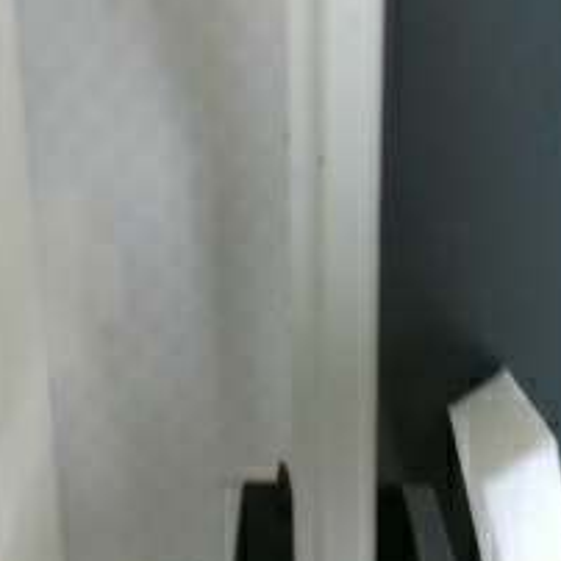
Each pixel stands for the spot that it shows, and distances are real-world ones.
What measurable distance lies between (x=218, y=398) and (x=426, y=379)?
71mm

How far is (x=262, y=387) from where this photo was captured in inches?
5.36

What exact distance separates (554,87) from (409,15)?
0.05 meters

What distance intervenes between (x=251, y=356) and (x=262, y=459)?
0.02m

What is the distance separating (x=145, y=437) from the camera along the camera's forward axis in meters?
0.14

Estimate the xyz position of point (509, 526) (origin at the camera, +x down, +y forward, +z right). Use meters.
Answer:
(0.039, 0.123, 0.065)

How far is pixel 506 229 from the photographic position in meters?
0.14

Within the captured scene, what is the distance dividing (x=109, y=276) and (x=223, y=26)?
0.05 m

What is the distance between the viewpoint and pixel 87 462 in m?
0.14

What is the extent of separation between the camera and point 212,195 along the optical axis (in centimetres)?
12.8

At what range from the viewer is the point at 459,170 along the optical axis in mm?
140

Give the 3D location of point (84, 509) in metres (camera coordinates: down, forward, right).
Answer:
(0.041, 0.144, -0.063)

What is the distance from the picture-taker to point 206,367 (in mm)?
136

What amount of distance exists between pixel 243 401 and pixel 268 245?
0.095ft

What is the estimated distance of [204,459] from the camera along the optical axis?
5.51 inches

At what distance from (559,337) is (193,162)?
0.410ft

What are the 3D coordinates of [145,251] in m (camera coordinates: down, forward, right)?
(-0.005, 0.131, -0.040)

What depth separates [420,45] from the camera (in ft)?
0.44
